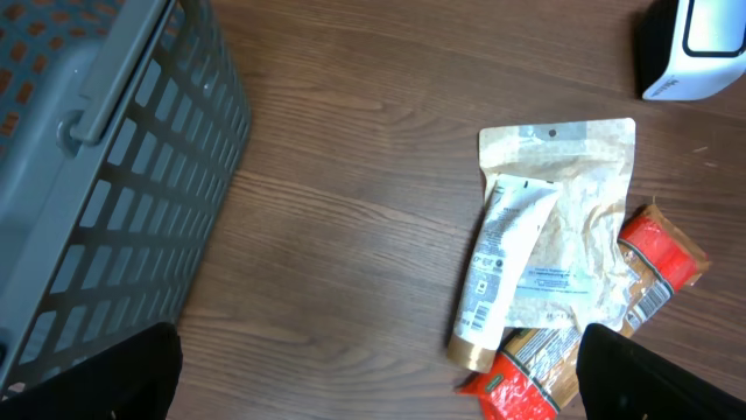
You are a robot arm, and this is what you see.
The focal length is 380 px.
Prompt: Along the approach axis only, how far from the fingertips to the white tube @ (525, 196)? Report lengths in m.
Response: Roughly 0.304 m ahead of the tips.

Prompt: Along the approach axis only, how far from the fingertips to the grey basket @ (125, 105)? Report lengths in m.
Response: Roughly 0.118 m ahead of the tips.

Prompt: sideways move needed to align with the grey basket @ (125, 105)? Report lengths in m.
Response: Close to 0.123 m left.

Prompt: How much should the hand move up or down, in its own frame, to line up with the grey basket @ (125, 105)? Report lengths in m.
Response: Move the gripper 0.038 m up.

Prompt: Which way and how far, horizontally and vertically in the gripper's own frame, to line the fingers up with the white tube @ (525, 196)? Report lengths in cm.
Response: It's 16.2 cm right and 9.3 cm down.

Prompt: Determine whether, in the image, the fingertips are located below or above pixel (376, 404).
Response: In the image, the fingertips are above pixel (376, 404).

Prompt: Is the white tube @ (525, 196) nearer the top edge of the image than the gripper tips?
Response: Yes.

